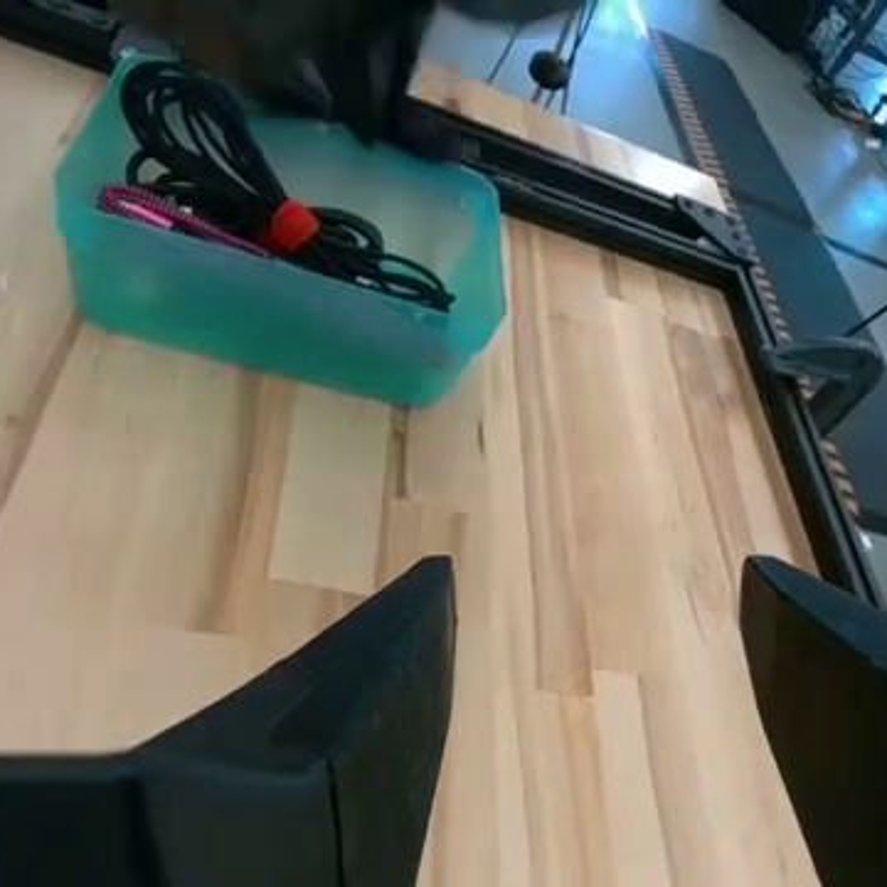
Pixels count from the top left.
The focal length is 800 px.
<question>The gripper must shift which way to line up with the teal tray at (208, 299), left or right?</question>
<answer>Left.</answer>
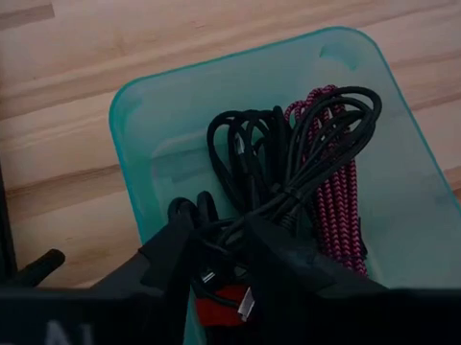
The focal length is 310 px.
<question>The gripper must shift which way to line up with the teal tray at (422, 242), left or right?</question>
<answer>Right.</answer>
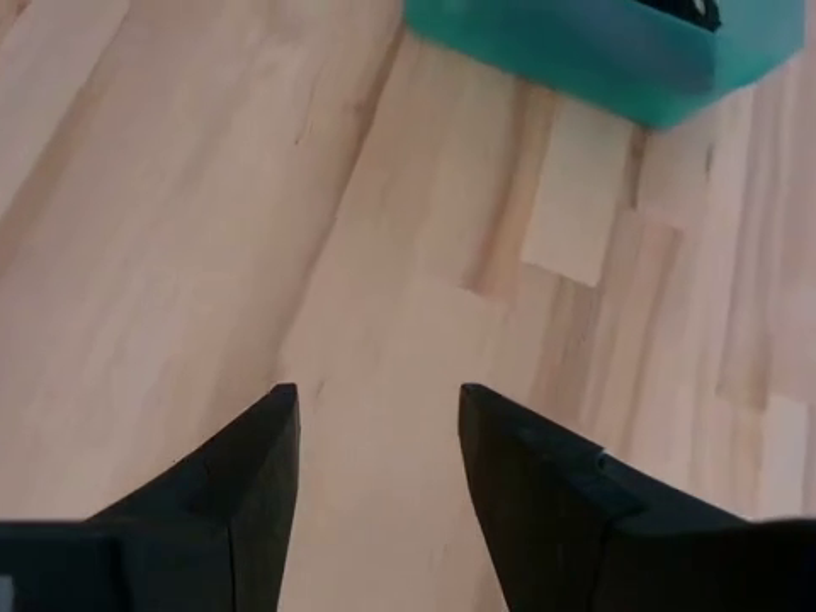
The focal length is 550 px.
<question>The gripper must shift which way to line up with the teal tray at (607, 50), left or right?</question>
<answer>Right.</answer>
